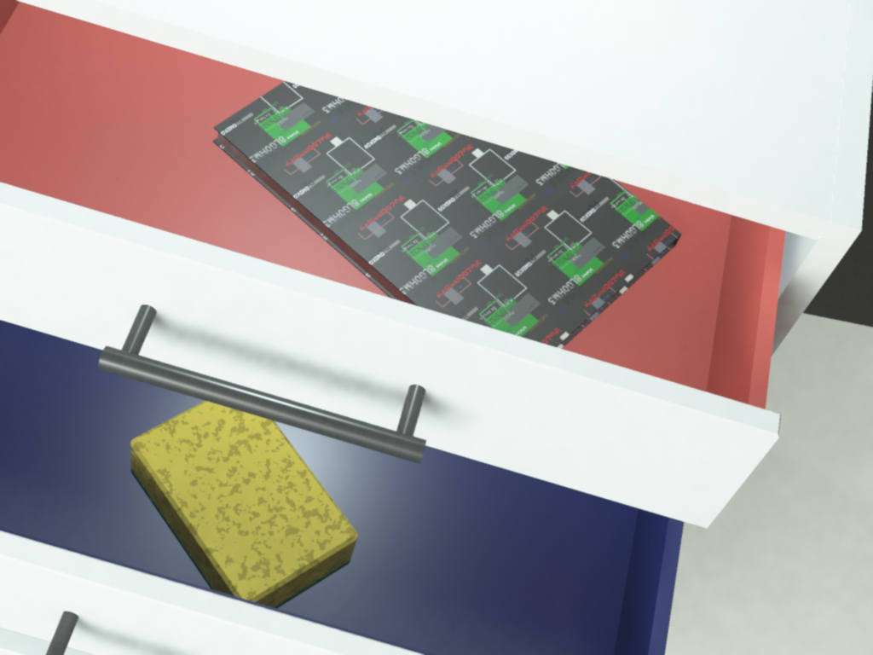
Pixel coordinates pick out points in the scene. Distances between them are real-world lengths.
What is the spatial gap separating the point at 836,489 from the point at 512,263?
0.642 m

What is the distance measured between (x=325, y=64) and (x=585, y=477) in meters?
0.226

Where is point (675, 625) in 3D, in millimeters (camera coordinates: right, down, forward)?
(196, 244, 1155)

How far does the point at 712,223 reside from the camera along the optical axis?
0.779m

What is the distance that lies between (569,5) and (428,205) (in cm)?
12.5

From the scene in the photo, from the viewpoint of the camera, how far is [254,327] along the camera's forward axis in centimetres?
62.4

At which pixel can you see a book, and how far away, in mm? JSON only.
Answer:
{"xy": [449, 212], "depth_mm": 735}

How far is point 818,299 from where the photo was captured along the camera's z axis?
237.0 cm

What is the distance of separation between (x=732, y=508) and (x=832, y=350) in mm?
213

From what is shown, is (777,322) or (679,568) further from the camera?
(679,568)

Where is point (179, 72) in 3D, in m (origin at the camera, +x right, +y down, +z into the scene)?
(-0.140, -0.139, 0.770)

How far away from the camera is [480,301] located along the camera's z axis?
708 millimetres

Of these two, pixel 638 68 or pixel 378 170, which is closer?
pixel 638 68

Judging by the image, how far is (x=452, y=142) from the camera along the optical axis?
2.499ft

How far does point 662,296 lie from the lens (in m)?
0.745

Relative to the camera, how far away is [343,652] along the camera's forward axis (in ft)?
2.067

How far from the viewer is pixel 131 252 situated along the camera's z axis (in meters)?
0.599

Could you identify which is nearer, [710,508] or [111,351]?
[111,351]
